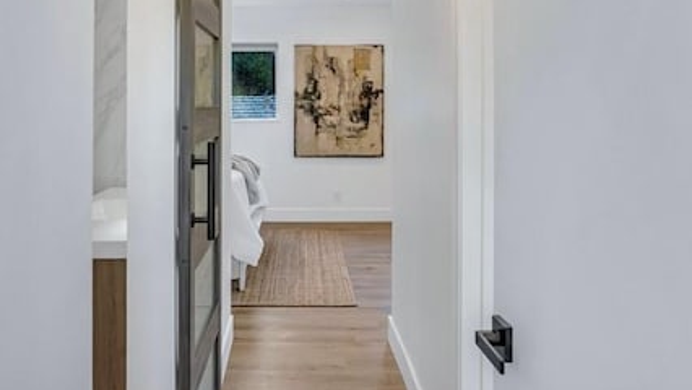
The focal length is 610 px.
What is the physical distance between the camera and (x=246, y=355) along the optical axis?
338 cm

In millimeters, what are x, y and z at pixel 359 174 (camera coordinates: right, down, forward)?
(164, -258, 7595)

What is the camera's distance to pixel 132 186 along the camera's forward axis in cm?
187

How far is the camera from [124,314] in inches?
95.3

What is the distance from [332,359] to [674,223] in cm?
286

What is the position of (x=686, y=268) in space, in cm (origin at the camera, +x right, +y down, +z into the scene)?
(34, 7, 64)

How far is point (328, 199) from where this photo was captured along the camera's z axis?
7616 millimetres

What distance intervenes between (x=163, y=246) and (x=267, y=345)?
179cm

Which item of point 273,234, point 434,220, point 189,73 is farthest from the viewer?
point 273,234

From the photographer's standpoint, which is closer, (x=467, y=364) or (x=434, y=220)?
(x=467, y=364)

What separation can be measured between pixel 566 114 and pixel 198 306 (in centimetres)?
165

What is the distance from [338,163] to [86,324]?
6516 mm

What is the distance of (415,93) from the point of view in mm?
2793

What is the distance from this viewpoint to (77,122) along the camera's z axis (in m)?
1.04

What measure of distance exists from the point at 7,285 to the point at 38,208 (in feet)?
0.44

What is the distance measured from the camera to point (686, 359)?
651mm

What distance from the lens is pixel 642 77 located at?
0.70 metres

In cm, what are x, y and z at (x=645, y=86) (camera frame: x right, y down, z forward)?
(33, -12, 70)

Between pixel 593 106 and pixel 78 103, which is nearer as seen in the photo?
pixel 593 106

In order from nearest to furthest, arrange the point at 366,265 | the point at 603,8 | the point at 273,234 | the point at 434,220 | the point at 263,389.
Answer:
the point at 603,8 → the point at 434,220 → the point at 263,389 → the point at 366,265 → the point at 273,234

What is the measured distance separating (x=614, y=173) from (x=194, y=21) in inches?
55.3

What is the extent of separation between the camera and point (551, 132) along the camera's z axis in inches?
36.2

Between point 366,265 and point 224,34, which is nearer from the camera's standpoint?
point 224,34
